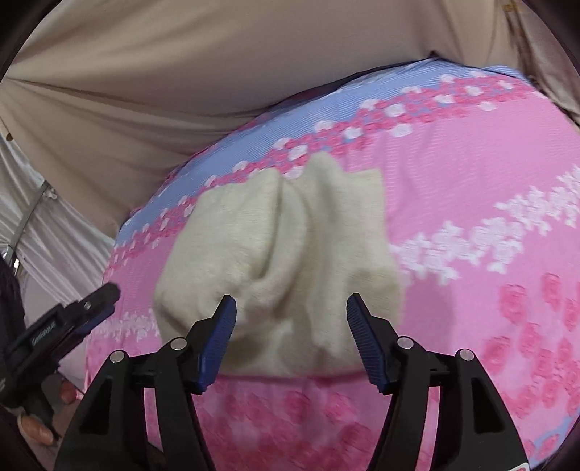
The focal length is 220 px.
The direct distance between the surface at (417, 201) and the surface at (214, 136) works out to 63.3 cm.
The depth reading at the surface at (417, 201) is 22.5 cm.
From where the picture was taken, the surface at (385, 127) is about 30.5 cm away.
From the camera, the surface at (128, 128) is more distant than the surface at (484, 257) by 33.7 cm.
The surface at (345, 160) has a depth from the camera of 31.4 cm.
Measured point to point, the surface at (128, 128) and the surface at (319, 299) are 74.6 cm apart.
